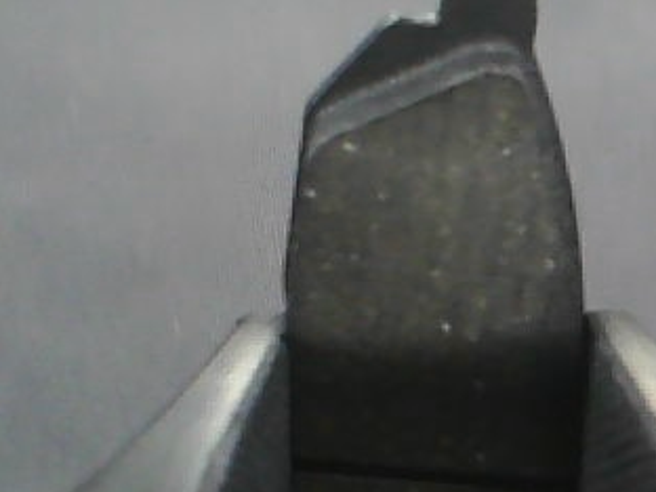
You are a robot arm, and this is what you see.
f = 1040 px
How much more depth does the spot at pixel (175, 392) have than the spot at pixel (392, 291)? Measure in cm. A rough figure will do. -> roughly 30 cm
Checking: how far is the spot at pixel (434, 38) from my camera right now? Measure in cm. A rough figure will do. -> roughly 12 cm
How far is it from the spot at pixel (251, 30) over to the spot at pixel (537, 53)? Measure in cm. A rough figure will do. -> roughly 16 cm
